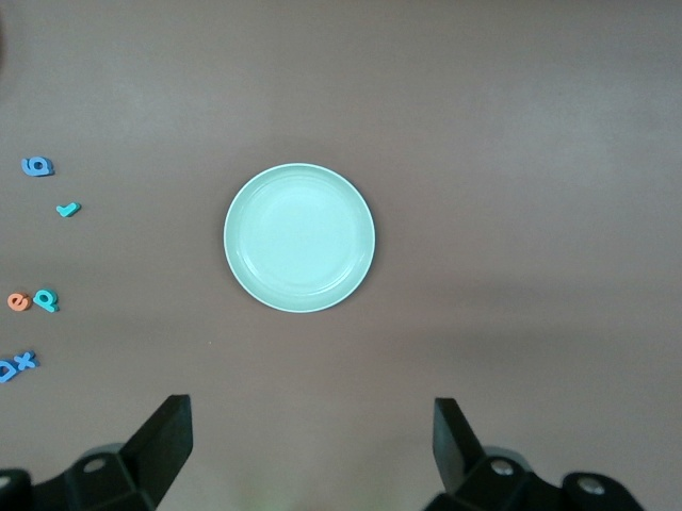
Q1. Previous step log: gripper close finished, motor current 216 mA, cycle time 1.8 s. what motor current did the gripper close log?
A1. The gripper close logged a motor current of 216 mA.

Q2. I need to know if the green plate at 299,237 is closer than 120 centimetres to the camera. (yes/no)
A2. yes

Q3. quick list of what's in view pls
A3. A mint green plate, several small colorful letter-like pieces on the left, and two black gripper fingers on a plain grayish surface.

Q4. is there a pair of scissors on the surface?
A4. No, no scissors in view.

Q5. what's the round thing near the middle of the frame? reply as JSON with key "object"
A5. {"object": "plate"}

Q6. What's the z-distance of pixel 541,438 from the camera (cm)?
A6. Close to 63.2 centimetres.

